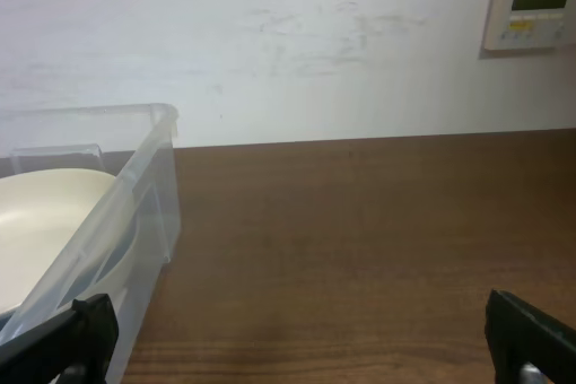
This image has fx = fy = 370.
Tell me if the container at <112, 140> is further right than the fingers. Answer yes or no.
no
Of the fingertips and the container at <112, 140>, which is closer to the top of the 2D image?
the container at <112, 140>
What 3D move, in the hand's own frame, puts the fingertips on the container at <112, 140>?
left: 19.6cm, down: 5.4cm and forward: 30.3cm
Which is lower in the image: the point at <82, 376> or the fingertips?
the point at <82, 376>
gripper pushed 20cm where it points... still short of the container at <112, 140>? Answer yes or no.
yes
